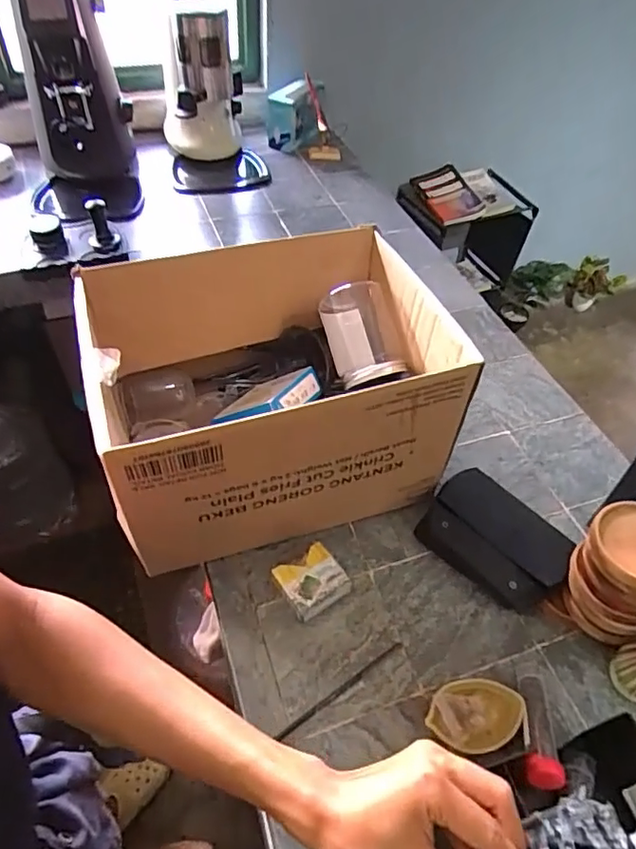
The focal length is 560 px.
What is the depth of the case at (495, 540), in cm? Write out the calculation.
Edges: (436, 494), (560, 588)
Real size ≈ 19.9 cm
Size in pixels = √((560 − 436)² + (588 − 494)²) = 156 px
Depth = focal length × real size ÷ size in pixels = 560 × 19.9 ÷ 156 = 71.4 cm
